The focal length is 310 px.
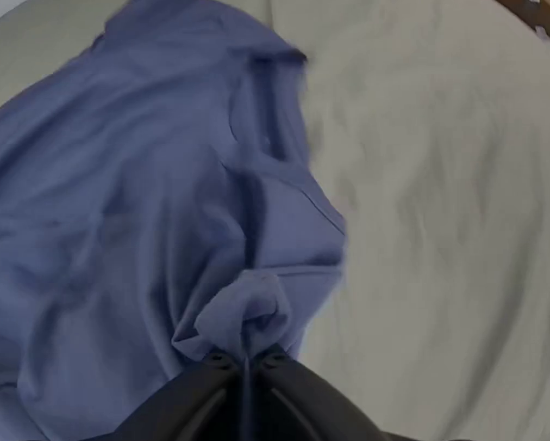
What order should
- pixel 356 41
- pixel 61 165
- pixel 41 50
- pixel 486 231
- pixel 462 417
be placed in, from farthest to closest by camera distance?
pixel 41 50, pixel 356 41, pixel 61 165, pixel 486 231, pixel 462 417

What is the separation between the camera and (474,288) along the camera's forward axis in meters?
0.188

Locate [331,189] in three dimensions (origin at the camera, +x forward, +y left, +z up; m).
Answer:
(0.224, -0.041, 0.022)

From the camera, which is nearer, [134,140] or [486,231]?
[486,231]

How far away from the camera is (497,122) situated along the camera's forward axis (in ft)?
0.823

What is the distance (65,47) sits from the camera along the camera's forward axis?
0.357m

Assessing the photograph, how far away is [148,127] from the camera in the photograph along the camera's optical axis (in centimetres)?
24.0

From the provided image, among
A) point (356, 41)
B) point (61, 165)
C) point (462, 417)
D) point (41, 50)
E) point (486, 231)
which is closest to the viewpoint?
point (462, 417)

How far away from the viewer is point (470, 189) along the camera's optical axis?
0.221m

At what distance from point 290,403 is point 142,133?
23.6 cm

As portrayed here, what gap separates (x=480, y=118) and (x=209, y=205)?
0.267 metres

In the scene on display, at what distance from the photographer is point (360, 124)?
0.820 feet

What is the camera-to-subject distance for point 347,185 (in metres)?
0.226

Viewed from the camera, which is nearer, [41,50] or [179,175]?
[179,175]

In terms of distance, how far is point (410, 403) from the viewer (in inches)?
6.31

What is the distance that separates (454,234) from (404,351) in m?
0.092

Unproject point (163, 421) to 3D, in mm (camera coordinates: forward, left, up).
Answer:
(61, 26, -49)

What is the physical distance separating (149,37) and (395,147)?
0.936ft

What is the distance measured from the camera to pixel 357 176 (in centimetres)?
22.9

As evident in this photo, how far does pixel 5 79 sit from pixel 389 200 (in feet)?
1.955

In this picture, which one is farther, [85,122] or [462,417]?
[85,122]

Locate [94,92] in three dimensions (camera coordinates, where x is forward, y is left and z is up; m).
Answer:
(0.260, 0.180, 0.130)

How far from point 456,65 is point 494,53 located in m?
0.093
